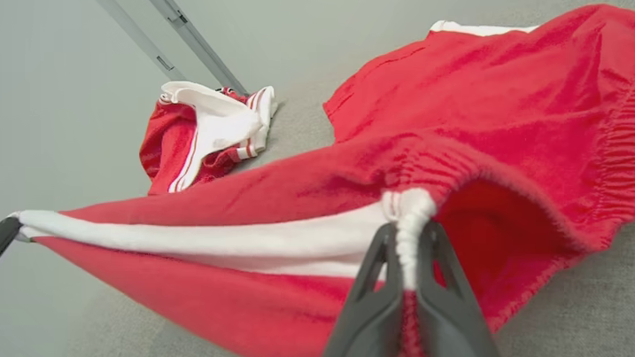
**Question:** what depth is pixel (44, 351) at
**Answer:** Roughly 90.7 centimeters

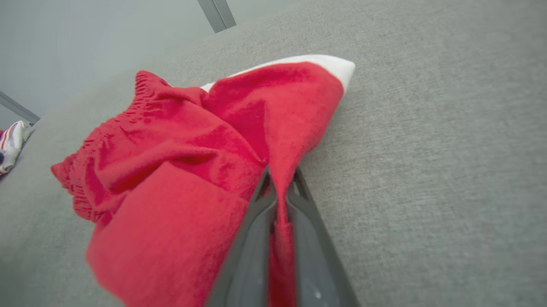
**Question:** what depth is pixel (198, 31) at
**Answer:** Roughly 62.1 centimeters

